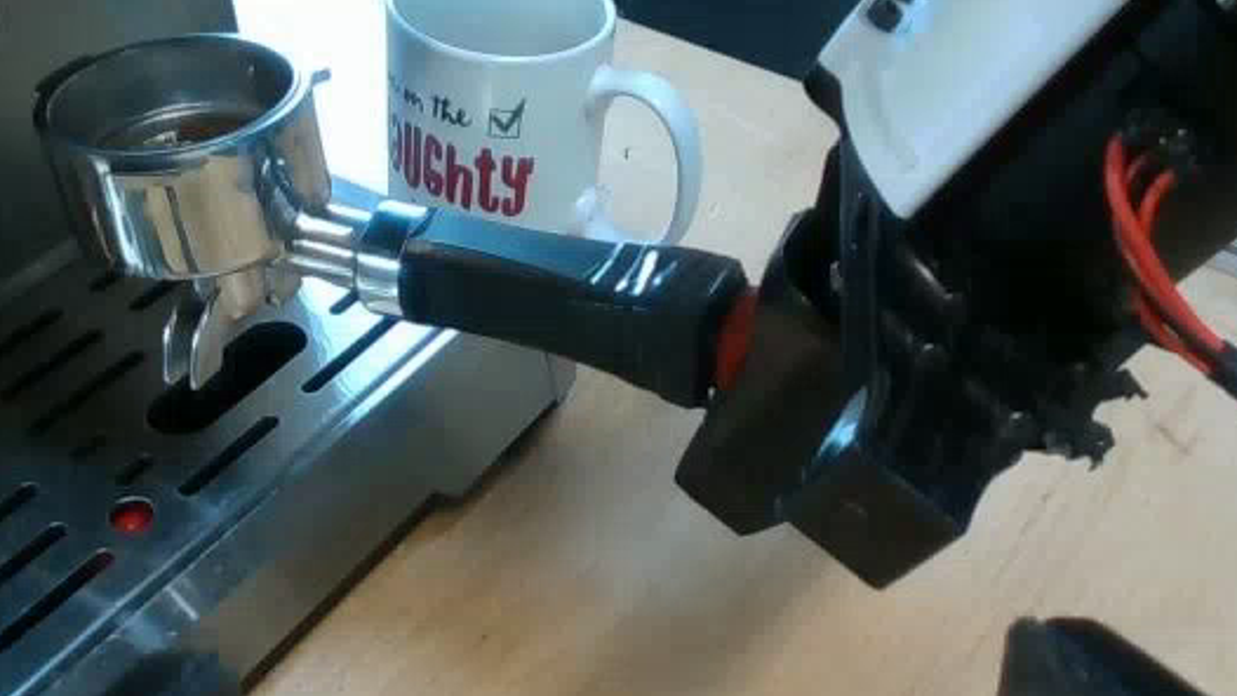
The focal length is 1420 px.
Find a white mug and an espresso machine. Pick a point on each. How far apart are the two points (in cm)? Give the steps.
White mug: pixel (506, 83), depth ≈ 47.6 cm
Espresso machine: pixel (36, 518), depth ≈ 35.4 cm
Offset in the image plane ≈ 17.6 cm
Depth offset = 47.6 − 35.4 = 12.2 cm
Total distance = √(offset in the image plane² + depth offset²) = √(17.6² + 12.2²) = 21.4 cm
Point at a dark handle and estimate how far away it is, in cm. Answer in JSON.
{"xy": [629, 309], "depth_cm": 27.9}
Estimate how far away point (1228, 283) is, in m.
0.577
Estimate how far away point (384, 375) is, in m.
0.404
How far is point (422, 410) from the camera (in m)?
0.405
